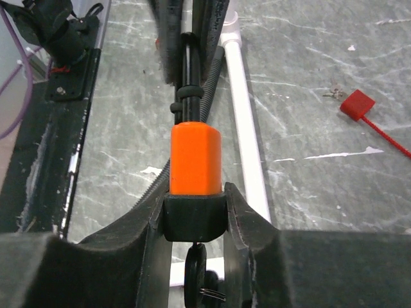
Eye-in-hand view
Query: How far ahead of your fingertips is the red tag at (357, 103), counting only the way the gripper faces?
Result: Close to 0.213 meters.
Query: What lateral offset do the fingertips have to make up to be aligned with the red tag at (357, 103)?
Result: Should be 0.204 meters right.
